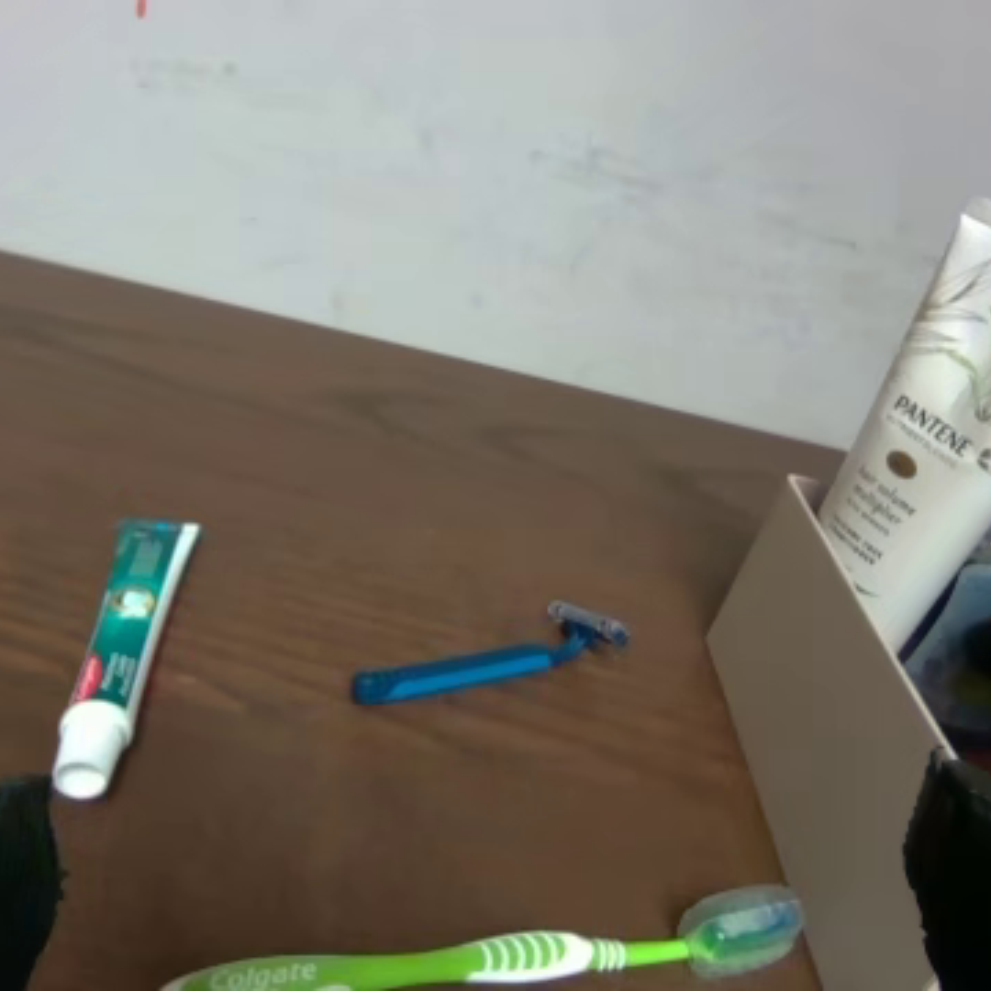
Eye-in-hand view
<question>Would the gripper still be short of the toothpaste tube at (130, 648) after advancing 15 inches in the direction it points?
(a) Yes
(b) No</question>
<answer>(b) No</answer>
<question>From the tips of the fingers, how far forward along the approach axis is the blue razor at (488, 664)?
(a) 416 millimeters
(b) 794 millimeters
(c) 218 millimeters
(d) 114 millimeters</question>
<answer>(c) 218 millimeters</answer>
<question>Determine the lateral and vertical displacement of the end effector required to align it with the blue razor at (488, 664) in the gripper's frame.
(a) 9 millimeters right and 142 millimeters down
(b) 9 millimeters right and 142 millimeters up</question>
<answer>(a) 9 millimeters right and 142 millimeters down</answer>
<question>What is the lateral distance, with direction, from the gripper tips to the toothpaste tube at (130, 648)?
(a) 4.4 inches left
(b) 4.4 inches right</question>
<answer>(a) 4.4 inches left</answer>
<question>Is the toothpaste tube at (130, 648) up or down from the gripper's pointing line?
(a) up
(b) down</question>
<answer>(b) down</answer>
